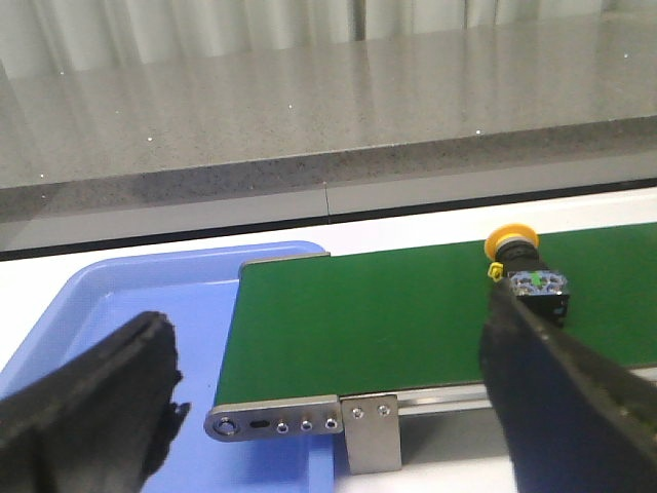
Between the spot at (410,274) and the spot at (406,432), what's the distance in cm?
Around 11.5cm, point to point.
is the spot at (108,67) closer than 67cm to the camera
no
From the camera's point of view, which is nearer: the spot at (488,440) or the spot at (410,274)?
That would be the spot at (488,440).
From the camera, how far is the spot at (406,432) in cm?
About 35.4cm from the camera.
